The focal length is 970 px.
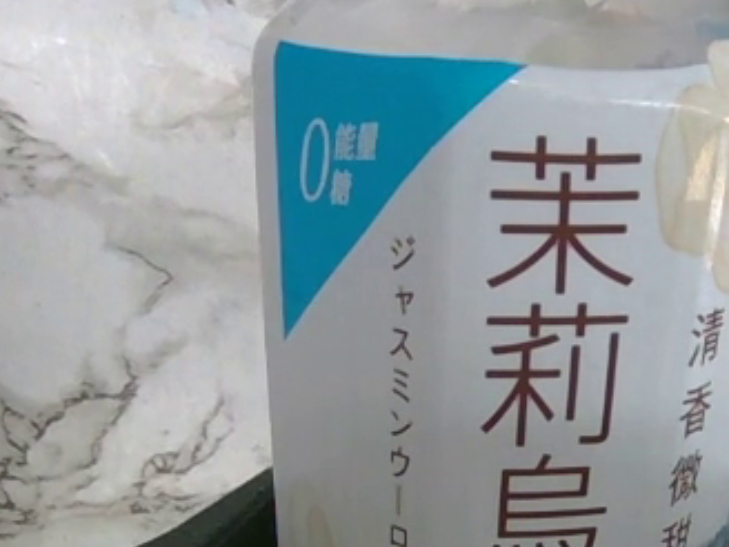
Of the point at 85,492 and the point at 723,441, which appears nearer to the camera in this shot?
the point at 723,441

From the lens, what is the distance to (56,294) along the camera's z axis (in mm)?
239

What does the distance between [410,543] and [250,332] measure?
17.7cm

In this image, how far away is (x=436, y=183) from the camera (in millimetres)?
82

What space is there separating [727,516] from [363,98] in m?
0.060

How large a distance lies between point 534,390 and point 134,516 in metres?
0.190

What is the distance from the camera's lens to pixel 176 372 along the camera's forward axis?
0.844 feet

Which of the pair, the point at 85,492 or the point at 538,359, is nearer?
the point at 538,359

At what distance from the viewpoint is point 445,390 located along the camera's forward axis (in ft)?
0.287

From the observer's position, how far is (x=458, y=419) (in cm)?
8.8

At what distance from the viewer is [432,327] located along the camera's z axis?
86mm

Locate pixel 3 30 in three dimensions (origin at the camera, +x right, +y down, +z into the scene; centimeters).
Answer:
(-7.5, -5.1, 22.9)

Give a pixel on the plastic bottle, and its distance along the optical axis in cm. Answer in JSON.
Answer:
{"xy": [534, 365], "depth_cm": 8.5}

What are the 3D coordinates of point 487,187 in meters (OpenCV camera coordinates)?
(0.010, -0.007, 0.081)

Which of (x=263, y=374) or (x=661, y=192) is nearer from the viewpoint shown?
(x=661, y=192)

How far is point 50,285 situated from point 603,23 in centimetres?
18.2

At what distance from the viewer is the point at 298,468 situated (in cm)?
10.1

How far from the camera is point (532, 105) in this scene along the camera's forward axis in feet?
0.256
